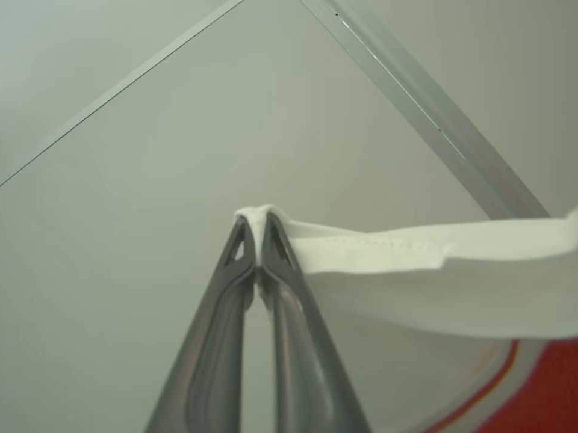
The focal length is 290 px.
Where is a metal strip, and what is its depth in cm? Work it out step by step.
Position in the image: (428, 120)
Edge pixels: (409, 122), (444, 92)
Size in the image = sqrt((444 - 409)^2 + (122 - 92)^2) = 46 px
True size: about 7.8 cm
Depth = focal length * true size / size in the image = 290 * 7.8 / 46 = 49.2 cm
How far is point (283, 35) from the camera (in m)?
0.53
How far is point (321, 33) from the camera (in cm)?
52.5
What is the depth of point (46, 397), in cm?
49.3
